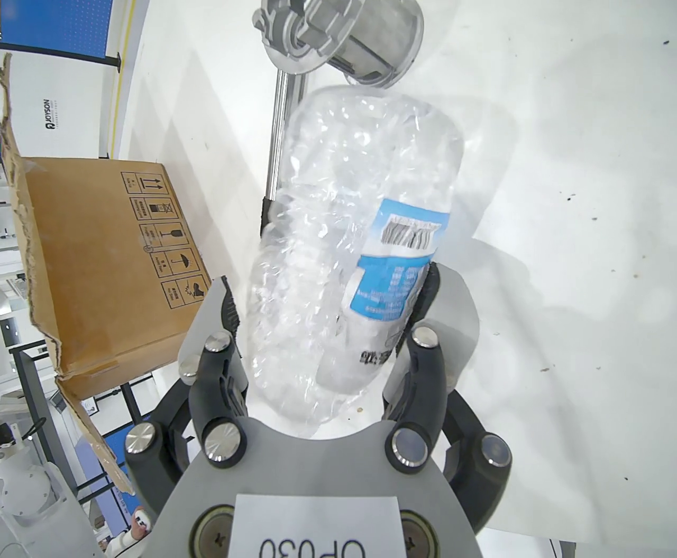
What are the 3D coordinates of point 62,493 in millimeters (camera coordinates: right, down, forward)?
(-526, 447, 444)

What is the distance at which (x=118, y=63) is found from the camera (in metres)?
2.21

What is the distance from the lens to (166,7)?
146.2cm

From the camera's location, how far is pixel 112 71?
2.29 m

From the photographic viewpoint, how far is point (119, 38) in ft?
6.83

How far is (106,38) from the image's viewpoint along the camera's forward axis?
2014 millimetres

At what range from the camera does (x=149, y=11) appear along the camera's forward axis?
63.97 inches

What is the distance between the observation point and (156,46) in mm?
1640

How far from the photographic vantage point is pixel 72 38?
1.88m

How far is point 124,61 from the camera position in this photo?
2109 mm
